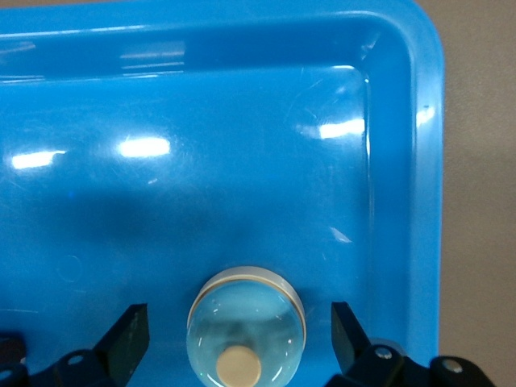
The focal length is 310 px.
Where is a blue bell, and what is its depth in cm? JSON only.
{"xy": [244, 327], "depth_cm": 14.5}
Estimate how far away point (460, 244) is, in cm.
16.9
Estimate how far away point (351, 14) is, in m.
0.13
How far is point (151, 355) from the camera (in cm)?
18.5
